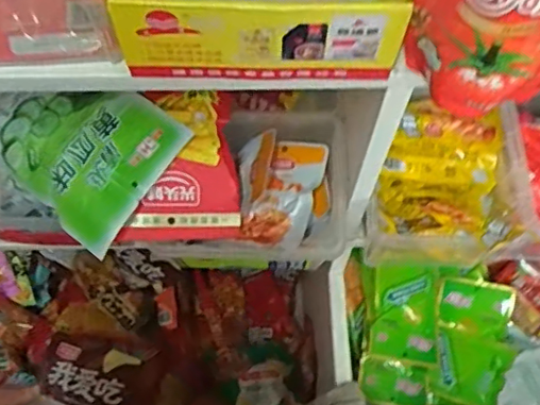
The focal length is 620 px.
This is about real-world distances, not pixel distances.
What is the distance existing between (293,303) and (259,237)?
67.4 centimetres

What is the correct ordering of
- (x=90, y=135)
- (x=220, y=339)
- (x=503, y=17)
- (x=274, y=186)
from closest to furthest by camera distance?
(x=503, y=17) → (x=90, y=135) → (x=274, y=186) → (x=220, y=339)

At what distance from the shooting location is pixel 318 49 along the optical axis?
405 mm

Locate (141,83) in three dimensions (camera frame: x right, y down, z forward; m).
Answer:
(-0.094, -0.087, 0.456)

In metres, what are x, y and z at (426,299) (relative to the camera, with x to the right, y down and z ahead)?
(0.306, 0.189, 1.227)

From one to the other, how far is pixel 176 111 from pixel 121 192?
0.103 meters

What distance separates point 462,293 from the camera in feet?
4.088

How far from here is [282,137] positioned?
2.257ft

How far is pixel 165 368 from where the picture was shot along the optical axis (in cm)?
117.8

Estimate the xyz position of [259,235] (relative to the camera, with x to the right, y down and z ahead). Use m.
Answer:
(-0.011, 0.034, 0.647)

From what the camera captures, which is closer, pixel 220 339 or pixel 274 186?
pixel 274 186

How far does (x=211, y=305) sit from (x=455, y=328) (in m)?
0.476

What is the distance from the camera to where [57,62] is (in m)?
0.453

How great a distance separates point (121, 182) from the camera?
0.598 meters

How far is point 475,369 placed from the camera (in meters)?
1.181

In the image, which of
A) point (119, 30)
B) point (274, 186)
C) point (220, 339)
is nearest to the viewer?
point (119, 30)

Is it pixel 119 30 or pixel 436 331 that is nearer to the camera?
pixel 119 30

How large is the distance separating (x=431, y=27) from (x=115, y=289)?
981 mm

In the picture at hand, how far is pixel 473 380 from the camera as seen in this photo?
1.168 meters

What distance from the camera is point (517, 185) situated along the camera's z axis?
646 mm

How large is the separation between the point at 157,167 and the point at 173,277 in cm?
59.8

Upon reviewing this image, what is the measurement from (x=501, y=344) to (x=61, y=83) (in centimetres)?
101.6

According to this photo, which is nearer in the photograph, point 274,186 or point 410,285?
point 274,186
